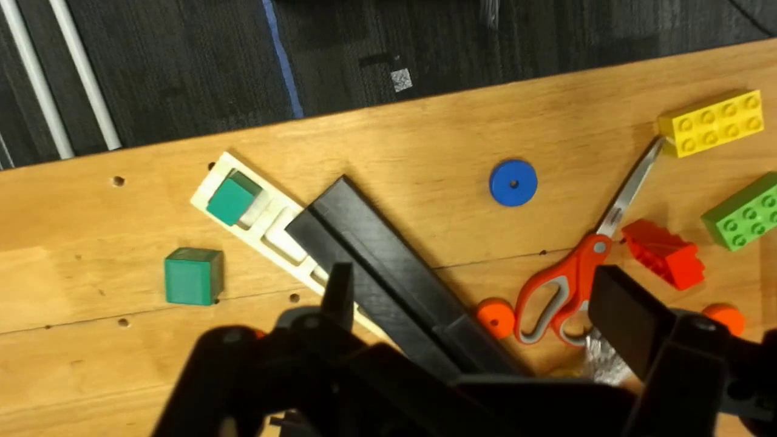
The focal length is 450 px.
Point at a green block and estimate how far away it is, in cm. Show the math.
Position in the image: (232, 199)
Opposite edges: (218, 219), (248, 178)
Size in the image = √((248 - 218)² + (219 - 178)²) = 51 px
True size ≈ 3.9 cm
Distance from the camera = focal length × true size / size in the image = 450 × 3.9 / 51 = 34.4 cm
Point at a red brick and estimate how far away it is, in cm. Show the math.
Position in the image: (664, 252)
Opposite edges: (627, 225), (703, 279)
Size in the image = √((703 - 627)² + (279 - 225)²) = 93 px
True size ≈ 7.0 cm
Distance from the camera = focal length × true size / size in the image = 450 × 7.0 / 93 = 33.9 cm
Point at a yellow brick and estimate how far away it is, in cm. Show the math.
Position in the image: (710, 124)
Opposite edges: (708, 105), (720, 145)
Size in the image = √((720 - 708)² + (145 - 105)²) = 42 px
True size ≈ 3.2 cm
Distance from the camera = focal length × true size / size in the image = 450 × 3.2 / 42 = 34.3 cm
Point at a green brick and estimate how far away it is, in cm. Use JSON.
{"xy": [746, 212], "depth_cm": 35.4}
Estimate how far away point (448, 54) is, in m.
1.215
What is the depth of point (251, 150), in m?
0.364
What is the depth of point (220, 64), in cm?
122.3
